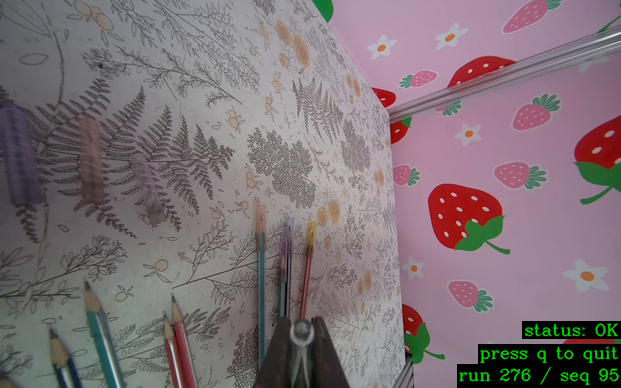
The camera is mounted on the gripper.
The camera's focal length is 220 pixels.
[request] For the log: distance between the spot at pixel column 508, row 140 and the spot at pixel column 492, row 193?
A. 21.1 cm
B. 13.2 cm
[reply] B
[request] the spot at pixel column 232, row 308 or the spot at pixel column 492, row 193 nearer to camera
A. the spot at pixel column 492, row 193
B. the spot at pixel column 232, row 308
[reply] B
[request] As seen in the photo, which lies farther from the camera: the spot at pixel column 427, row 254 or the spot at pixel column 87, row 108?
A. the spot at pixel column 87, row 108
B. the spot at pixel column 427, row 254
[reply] B
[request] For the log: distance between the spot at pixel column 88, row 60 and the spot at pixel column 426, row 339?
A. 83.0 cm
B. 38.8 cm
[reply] A
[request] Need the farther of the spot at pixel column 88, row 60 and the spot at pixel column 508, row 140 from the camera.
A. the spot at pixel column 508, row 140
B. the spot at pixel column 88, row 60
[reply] A
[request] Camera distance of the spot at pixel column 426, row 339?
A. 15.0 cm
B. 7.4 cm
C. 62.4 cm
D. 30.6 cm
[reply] C
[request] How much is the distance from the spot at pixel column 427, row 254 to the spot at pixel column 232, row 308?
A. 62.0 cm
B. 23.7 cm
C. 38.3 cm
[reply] A
